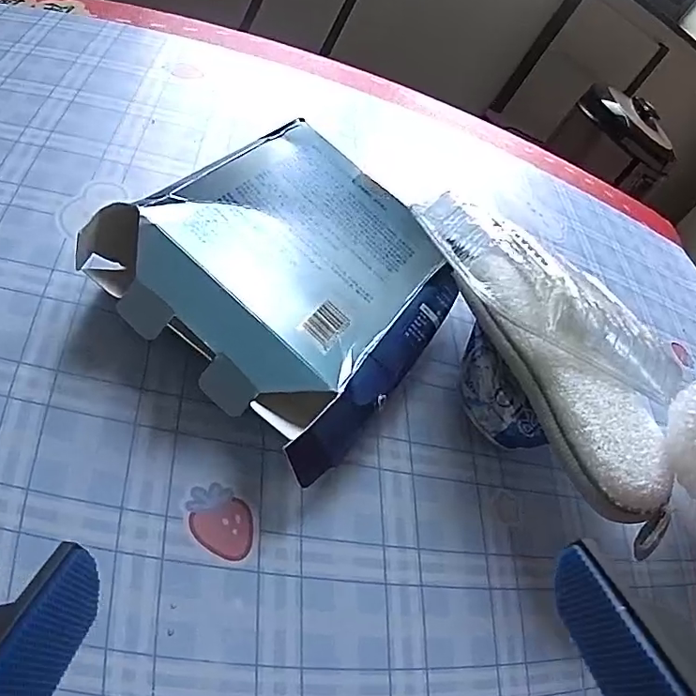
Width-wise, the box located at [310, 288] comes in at thirteen centimetres.
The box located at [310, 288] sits twenty-five centimetres from the camera.
